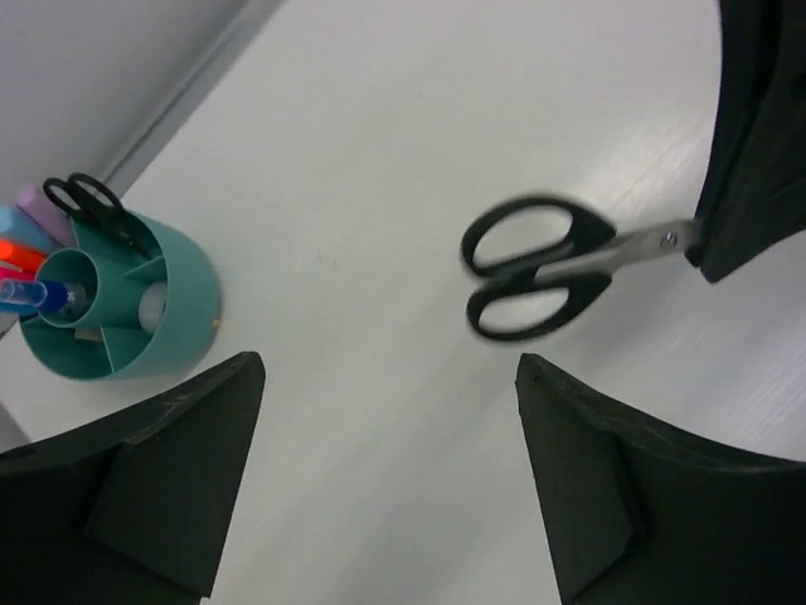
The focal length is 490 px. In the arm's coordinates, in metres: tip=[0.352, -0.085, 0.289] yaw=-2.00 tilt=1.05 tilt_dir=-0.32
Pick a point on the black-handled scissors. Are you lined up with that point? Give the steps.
Black-handled scissors: pixel (577, 265)
Spot straight below the gripper: (464, 376)
Gap right in the picture ≈ 0.063 m
Gap up in the picture ≈ 0.038 m
Picture right, in the arm's axes = (cos(yaw), sin(yaw)) = (cos(-2.00), sin(-2.00)) = (-0.416, -0.909)
Picture up, in the arm's axes = (-sin(yaw), cos(yaw)) = (0.909, -0.416)
Move = gap right × picture right + gap up × picture up = 0.063 × (-0.416, -0.909) + 0.038 × (0.909, -0.416) = (0.008, -0.073) m
New position = tip + move = (0.352, -0.085) + (0.008, -0.073) = (0.360, -0.158) m
Distance to move = √(0.008² + (-0.073)²) = 0.073 m
Lined up (within 0.02 m)? 0.073 ≥ 0.02, so no
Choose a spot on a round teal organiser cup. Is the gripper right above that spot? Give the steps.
Round teal organiser cup: pixel (98, 264)
Spot straight below the gripper: (464, 376)
Gap right in the picture ≈ -0.267 m
Gap up in the picture ≈ 0.087 m
Picture right, in the arm's axes = (cos(yaw), sin(yaw)) = (cos(-2.00), sin(-2.00)) = (-0.416, -0.909)
Picture up, in the arm's axes = (-sin(yaw), cos(yaw)) = (0.909, -0.416)
Move = gap right × picture right + gap up × picture up = -0.267 × (-0.416, -0.909) + 0.087 × (0.909, -0.416) = (0.190, 0.207) m
New position = tip + move = (0.352, -0.085) + (0.190, 0.207) = (0.542, 0.122) m
Distance to move = √(0.190² + 0.207²) = 0.281 m
Lined up (within 0.02 m)? 0.281 ≥ 0.02, so no
